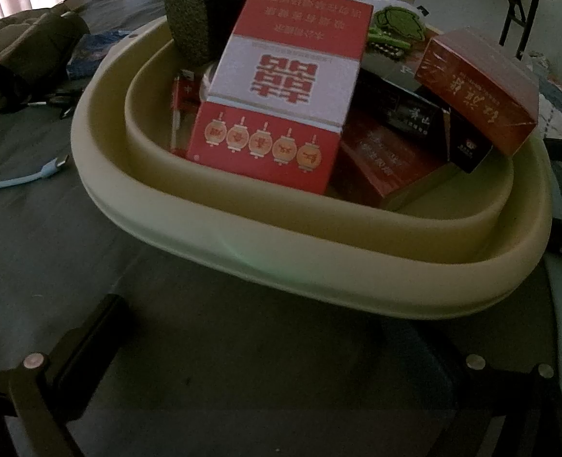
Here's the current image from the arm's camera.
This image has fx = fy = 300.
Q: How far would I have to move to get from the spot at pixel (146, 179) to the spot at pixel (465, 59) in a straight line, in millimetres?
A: Best guess: 142 mm.
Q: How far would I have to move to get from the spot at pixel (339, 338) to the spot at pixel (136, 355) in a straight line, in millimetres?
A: Best guess: 77 mm.
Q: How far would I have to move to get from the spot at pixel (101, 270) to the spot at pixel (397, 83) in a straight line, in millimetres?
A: Best guess: 154 mm.
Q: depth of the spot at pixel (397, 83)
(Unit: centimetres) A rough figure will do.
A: The spot at pixel (397, 83) sits about 11 cm away.
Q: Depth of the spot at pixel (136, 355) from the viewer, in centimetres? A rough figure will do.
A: The camera is 9 cm from the spot at pixel (136, 355).
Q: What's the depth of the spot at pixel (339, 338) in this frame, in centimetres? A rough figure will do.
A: 11 cm or so.
